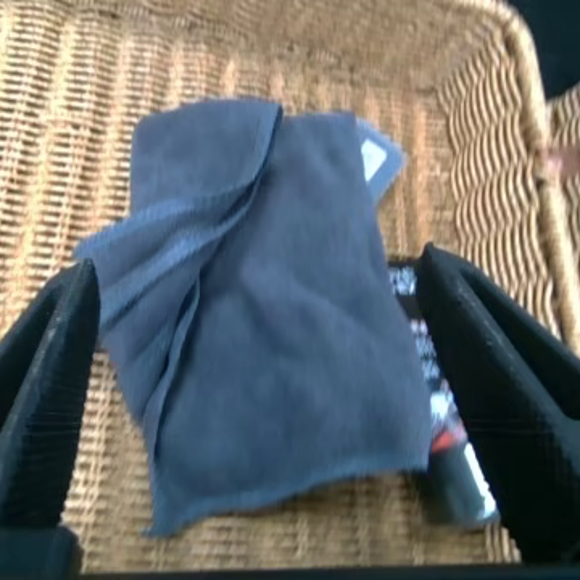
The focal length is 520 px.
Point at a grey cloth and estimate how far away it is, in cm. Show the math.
Pixel: (255, 335)
Edges: (194, 105), (297, 491)
Span in the image = √((297 - 194)² + (491 - 105)²) = 400 px
Real span ≈ 16.3 cm
Distance from the camera = focal length × real span / span in the image = 520 × 16.3 / 400 = 21.2 cm
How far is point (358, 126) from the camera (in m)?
0.267
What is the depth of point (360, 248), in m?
0.226
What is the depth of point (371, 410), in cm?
20.3
